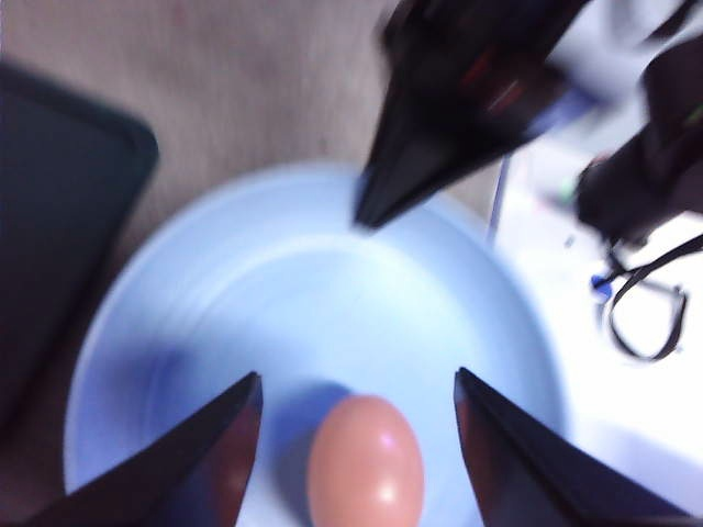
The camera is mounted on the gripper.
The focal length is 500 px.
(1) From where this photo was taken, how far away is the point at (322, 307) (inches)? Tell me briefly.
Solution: The range from the camera to the point at (322, 307) is 8.9 in.
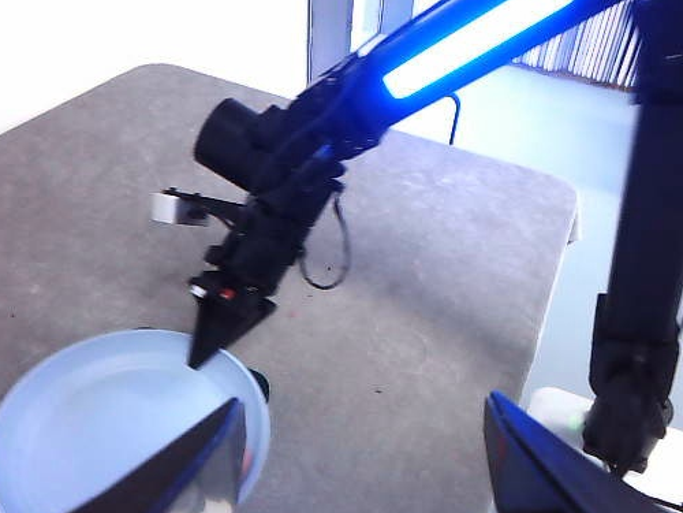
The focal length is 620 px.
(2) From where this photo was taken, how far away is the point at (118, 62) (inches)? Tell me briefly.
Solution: The range from the camera to the point at (118, 62) is 42.8 in.
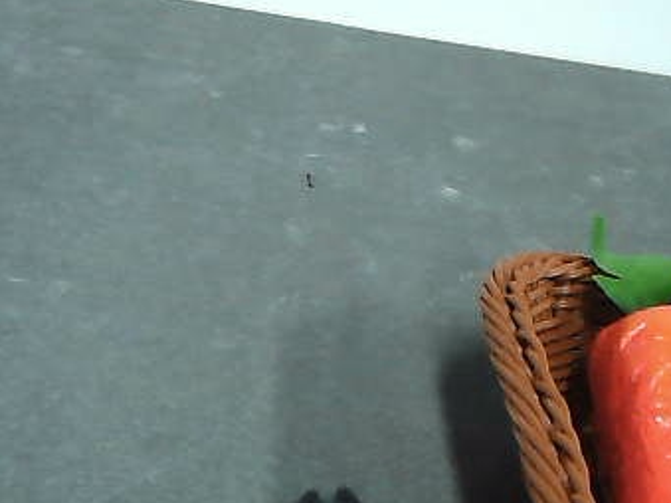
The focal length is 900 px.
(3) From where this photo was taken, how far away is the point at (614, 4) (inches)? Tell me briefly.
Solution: The range from the camera to the point at (614, 4) is 28.5 in.
